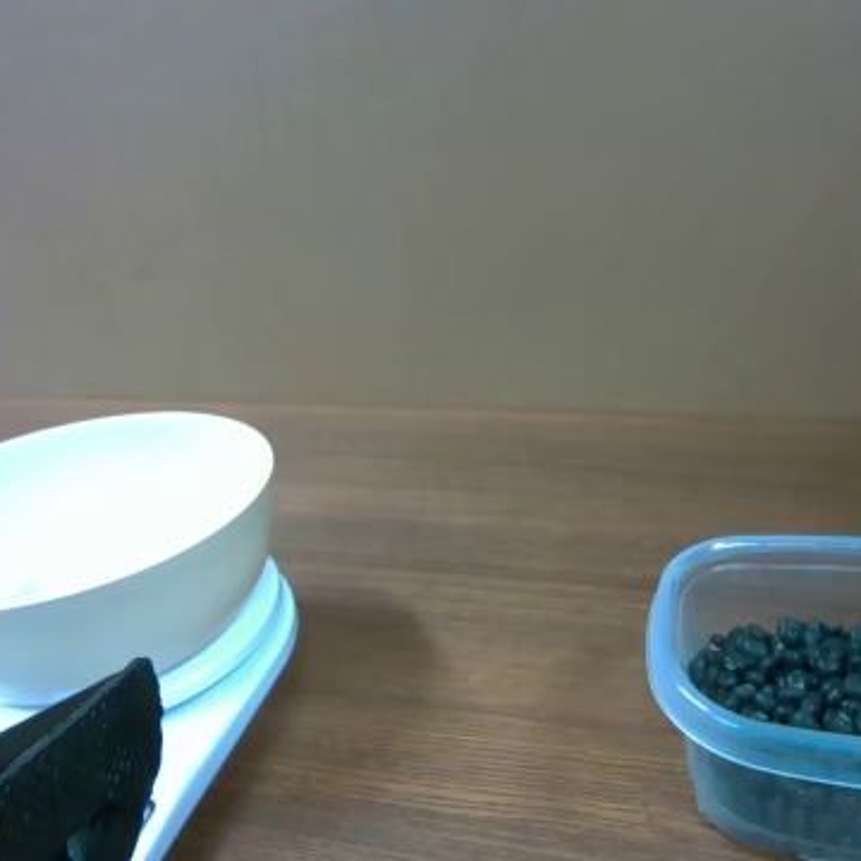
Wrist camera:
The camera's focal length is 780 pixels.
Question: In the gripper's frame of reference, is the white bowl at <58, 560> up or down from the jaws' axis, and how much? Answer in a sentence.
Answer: In the tool frame, the vertical correction needed to align with the white bowl at <58, 560> is 0.151 m down.

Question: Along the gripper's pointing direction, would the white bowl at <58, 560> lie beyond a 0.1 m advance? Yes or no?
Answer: yes

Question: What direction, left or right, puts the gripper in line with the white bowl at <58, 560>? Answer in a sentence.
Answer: To line up with the white bowl at <58, 560>, the gripper must shift left.

